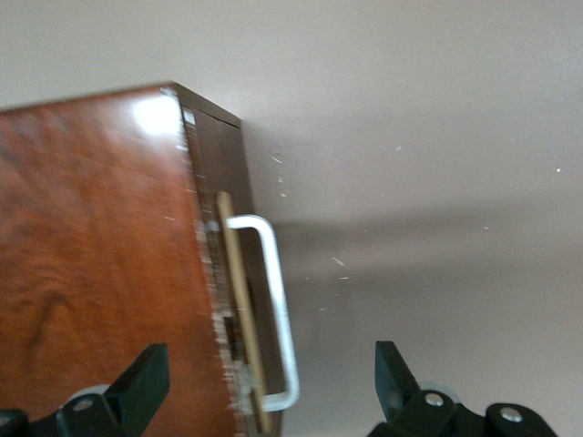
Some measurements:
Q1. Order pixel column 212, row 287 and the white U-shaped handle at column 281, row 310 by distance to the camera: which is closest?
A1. Pixel column 212, row 287.

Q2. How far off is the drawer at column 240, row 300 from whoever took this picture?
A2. Approx. 26.2cm.

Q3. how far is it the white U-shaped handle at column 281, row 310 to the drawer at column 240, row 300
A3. Approx. 3.5cm.

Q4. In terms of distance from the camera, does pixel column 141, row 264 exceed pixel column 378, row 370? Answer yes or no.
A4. Yes.

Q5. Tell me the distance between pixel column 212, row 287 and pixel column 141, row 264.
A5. Approx. 4.6cm.

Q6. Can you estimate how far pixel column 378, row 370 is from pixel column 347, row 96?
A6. Approx. 32.1cm.

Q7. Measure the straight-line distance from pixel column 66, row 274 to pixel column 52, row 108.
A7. Approx. 10.0cm.

